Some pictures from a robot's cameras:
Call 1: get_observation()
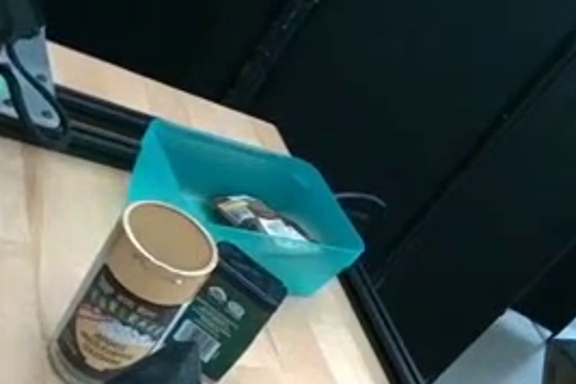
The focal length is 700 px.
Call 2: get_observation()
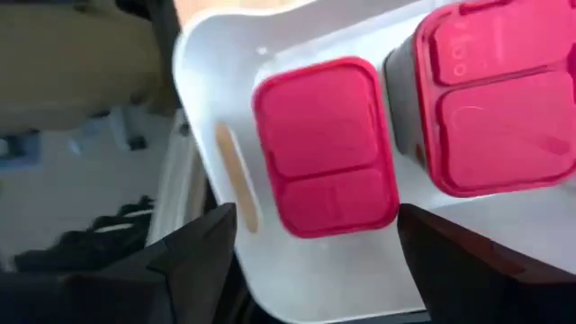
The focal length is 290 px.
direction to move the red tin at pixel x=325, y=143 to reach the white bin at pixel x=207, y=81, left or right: left
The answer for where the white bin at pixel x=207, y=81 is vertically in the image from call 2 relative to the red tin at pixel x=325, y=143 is up.
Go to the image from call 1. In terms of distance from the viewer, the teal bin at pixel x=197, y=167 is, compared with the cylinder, farther.
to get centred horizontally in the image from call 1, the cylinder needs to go right.
